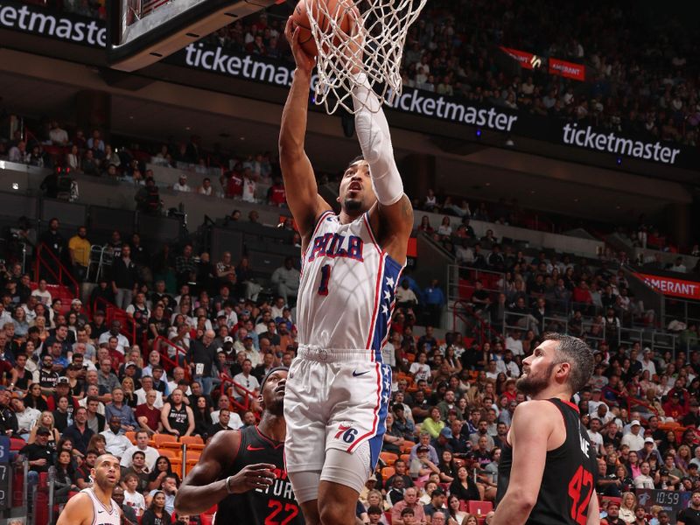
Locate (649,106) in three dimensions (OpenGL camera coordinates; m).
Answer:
(7.01, 3.65, -26.19)

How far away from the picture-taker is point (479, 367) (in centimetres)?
1827

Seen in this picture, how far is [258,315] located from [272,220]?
4955mm

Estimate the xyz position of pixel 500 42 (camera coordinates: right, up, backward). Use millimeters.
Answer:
(3513, 5151, -26203)

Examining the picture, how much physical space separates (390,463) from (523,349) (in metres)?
6.38

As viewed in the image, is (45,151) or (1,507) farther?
(45,151)

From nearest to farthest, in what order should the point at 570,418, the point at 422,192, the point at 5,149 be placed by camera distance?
the point at 570,418 → the point at 5,149 → the point at 422,192

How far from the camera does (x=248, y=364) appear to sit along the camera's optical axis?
570 inches

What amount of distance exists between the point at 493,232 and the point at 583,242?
2.80 metres

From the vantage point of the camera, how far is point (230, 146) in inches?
965

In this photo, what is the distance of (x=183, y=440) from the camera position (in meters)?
12.2

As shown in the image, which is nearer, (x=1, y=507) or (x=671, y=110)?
(x=1, y=507)

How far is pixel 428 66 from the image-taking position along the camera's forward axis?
23203mm

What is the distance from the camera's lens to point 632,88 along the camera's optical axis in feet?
86.9

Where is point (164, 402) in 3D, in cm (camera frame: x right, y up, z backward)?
(-215, -161, -1292)

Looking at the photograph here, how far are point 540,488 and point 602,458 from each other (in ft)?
37.7

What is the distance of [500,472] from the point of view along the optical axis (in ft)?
14.6

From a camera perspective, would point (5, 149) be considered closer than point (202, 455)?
No

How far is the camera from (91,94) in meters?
21.4

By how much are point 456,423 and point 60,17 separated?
9.38 meters

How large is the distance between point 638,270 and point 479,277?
16.0 feet

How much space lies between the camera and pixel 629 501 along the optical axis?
13961mm

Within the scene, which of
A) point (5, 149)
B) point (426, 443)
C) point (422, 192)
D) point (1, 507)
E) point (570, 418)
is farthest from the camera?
point (422, 192)
